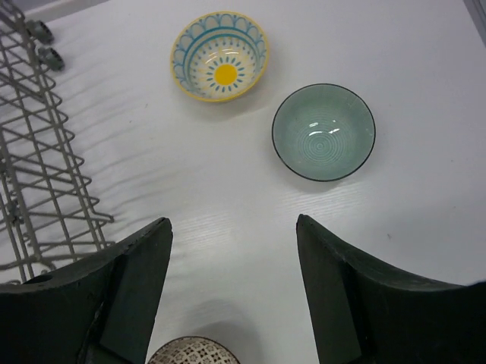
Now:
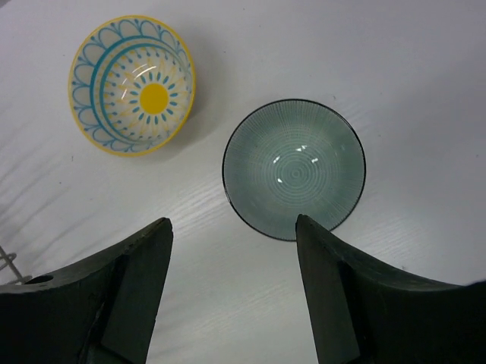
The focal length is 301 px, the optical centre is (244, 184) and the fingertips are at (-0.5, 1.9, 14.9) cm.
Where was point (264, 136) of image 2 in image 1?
[304, 111]
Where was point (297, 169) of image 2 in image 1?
[321, 143]
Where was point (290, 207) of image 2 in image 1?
[312, 167]
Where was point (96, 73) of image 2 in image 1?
[192, 45]
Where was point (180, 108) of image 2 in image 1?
[244, 84]
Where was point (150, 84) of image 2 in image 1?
[225, 64]
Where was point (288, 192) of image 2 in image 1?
[312, 157]
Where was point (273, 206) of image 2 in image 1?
[299, 164]
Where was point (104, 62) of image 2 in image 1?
[200, 39]
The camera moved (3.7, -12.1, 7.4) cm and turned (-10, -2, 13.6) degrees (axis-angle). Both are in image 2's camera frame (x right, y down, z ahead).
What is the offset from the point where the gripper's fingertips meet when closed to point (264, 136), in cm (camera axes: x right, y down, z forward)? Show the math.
Same point in image 1: (304, 111)
Lens distortion: small
Corrected for the turn = (304, 111) rotated by (10, 2, -13.6) degrees = (292, 37)
Parallax in y = 37 - 136 = -99 px
Pixels from centre = 37 - 184 = -147 px
Depth = (focal length * move down - pixels from centre * move ahead) / parallax = (301 * (-12.1) - (-147) * 7.4) / (-99) = (-3642.1 - (-1087.8)) / (-99) = -2554.3 / (-99) = 25.8 cm
Right of the camera = (x - centre x) * depth / focal length = (264 - 244) * 25.8 / 301 = 1.7 cm
Down from the camera = (y - centre y) * depth / focal length = (136 - 184) * 25.8 / 301 = -4.1 cm
From the fingertips = (right, down, depth) - fingertips = (1.7, -4.1, 25.8) - (-0.5, 1.9, 14.9) = (2.2, -6.0, 10.9) cm
Would the fingertips close on that exact spot? no
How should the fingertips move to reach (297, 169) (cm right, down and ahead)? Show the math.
Same point in image 1: (321, 143)
Lens distortion: small
Corrected for the turn = (321, 143) rotated by (10, 2, -13.6) degrees = (317, 68)
Parallax in y = 68 - 169 = -101 px
Pixels from centre = 68 - 184 = -116 px
Depth = (focal length * move down - pixels from centre * move ahead) / parallax = (301 * (-12.1) - (-116) * 7.4) / (-101) = (-3642.1 - (-858.4)) / (-101) = -2783.7 / (-101) = 27.6 cm
Right of the camera = (x - centre x) * depth / focal length = (297 - 244) * 27.6 / 301 = 4.9 cm
Down from the camera = (y - centre y) * depth / focal length = (169 - 184) * 27.6 / 301 = -1.4 cm
From the fingertips = (right, down, depth) - fingertips = (4.9, -1.4, 27.6) - (-0.5, 1.9, 14.9) = (5.4, -3.3, 12.7) cm
Would the fingertips close on that exact spot? no
